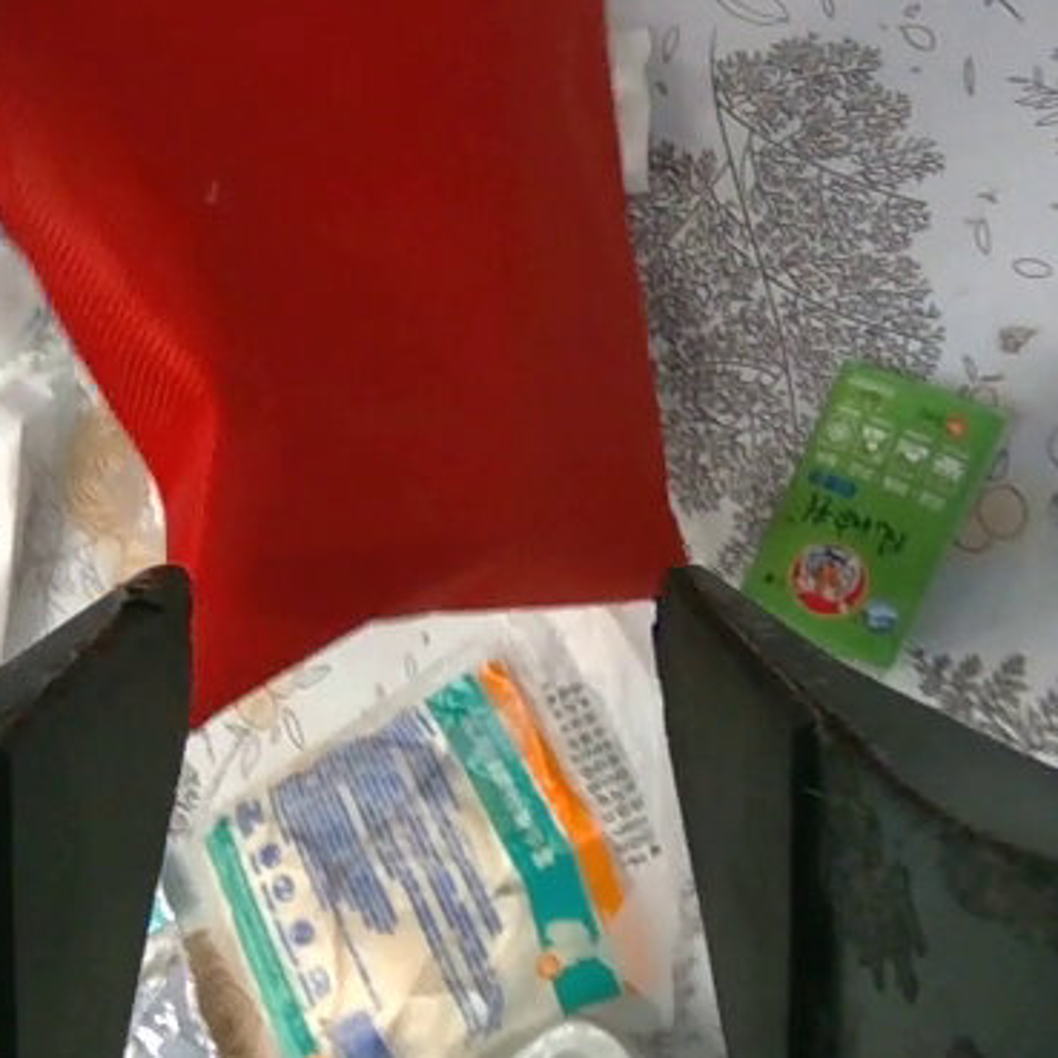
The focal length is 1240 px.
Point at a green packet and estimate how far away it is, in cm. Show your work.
Location: (904, 442)
Opposite edges: (794, 475), (947, 547)
Apparent size = √((947 − 794)² + (547 − 475)²) = 169 px
Real size ≈ 3.3 cm
Depth = focal length × real size ÷ apparent size = 1240 × 3.3 ÷ 169 = 24.2 cm
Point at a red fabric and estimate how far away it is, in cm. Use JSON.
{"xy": [279, 84], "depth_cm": 16.8}
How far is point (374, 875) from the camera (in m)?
0.295
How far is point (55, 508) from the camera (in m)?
0.358
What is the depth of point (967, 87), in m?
0.274
